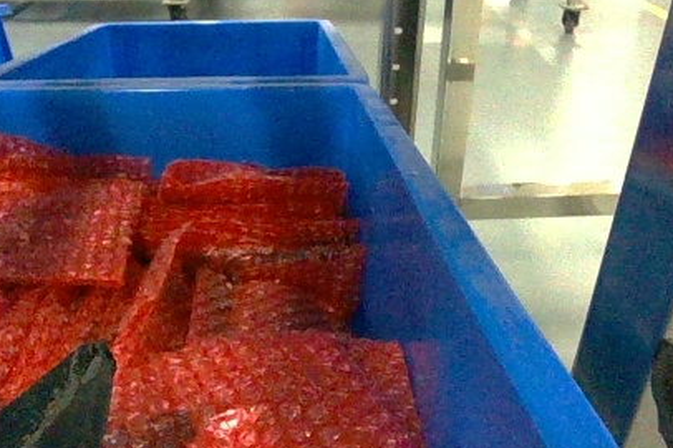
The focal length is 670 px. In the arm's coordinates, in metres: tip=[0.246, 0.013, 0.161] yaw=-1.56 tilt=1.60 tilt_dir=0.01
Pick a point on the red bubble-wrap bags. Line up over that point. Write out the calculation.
Red bubble-wrap bags: pixel (156, 307)
Spot straight below the gripper: below the picture
Offset right in the picture ~ -0.096 m
Offset up in the picture ~ 0.210 m
Picture right, in the arm's axes = (cos(yaw), sin(yaw)) = (cos(-1.56), sin(-1.56)) = (0.011, -1.000)
Picture up, in the arm's axes = (-sin(yaw), cos(yaw)) = (1.000, 0.011)
Move = offset right * picture right + offset up * picture up = -0.096 * (0.011, -1.000) + 0.210 * (1.000, 0.011) = (0.209, 0.098) m
Goal = tip + move = (0.246, 0.013) + (0.209, 0.098) = (0.455, 0.111) m
Length of the move = sqrt(0.209**2 + 0.098**2) = 0.231 m
Lined up already (within 0.02 m)? 0.231 >= 0.02, so no
